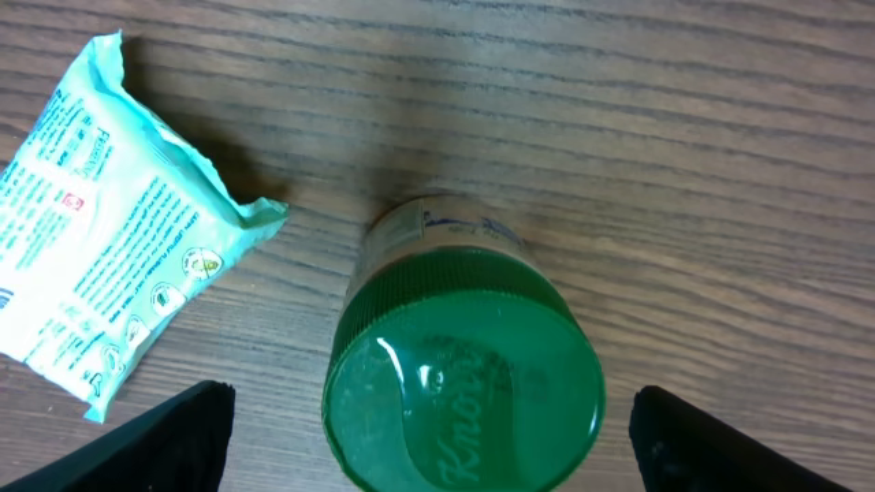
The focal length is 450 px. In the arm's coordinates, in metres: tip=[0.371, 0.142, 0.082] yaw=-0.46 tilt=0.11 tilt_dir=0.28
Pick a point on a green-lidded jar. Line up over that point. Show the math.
Green-lidded jar: pixel (462, 398)
Where the gripper would land: (431, 397)
Offset right in the image ≈ 0.007 m
Offset up in the image ≈ 0.000 m
Image right, in the arm's axes = (cos(yaw), sin(yaw)) = (cos(-0.46), sin(-0.46)) = (0.896, -0.444)
Image up, in the arm's axes = (-sin(yaw), cos(yaw)) = (0.444, 0.896)
Move = offset right × image right + offset up × image up = 0.007 × (0.896, -0.444) + 0.000 × (0.444, 0.896) = (0.006, -0.003) m
Target = tip + move = (0.371, 0.142) + (0.006, -0.003) = (0.377, 0.139) m
Distance to move = √(0.006² + (-0.003)²) = 0.007 m
Lined up already (within 0.02 m)? 0.007 < 0.02, so yes
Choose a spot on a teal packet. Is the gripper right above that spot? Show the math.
Teal packet: pixel (126, 226)
Where the gripper would land: (431, 397)
Offset right in the image ≈ -0.094 m
Offset up in the image ≈ 0.023 m
Image right, in the arm's axes = (cos(yaw), sin(yaw)) = (cos(-0.46), sin(-0.46)) = (0.896, -0.444)
Image up, in the arm's axes = (-sin(yaw), cos(yaw)) = (0.444, 0.896)
Move = offset right × image right + offset up × image up = -0.094 × (0.896, -0.444) + 0.023 × (0.444, 0.896) = (-0.074, 0.062) m
Target = tip + move = (0.371, 0.142) + (-0.074, 0.062) = (0.297, 0.204) m
Distance to move = √((-0.074)² + 0.062²) = 0.097 m
Lined up (within 0.02 m)? 0.097 ≥ 0.02, so no
